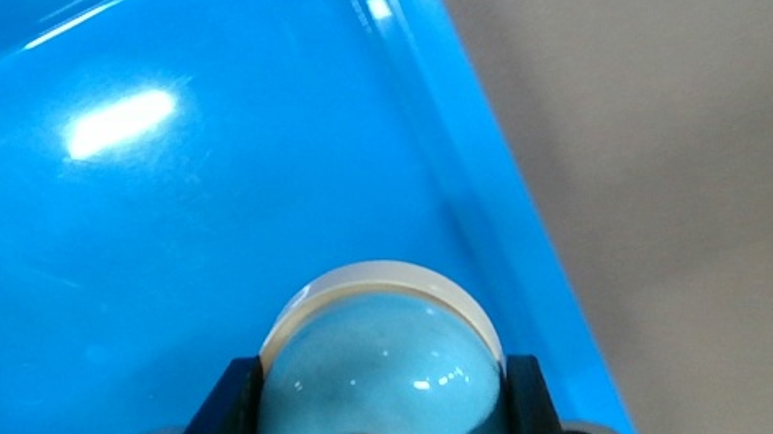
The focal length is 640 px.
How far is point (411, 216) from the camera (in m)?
0.217
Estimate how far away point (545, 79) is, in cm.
21.3
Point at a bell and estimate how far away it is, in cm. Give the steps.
Pixel: (380, 415)
Edges: (260, 402), (505, 402)
Size in the image = 505 - 260 = 245 px
True size: about 5.1 cm
Distance = focal length * true size / size in the image = 640 * 5.1 / 245 = 13.3 cm
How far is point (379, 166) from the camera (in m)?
0.215
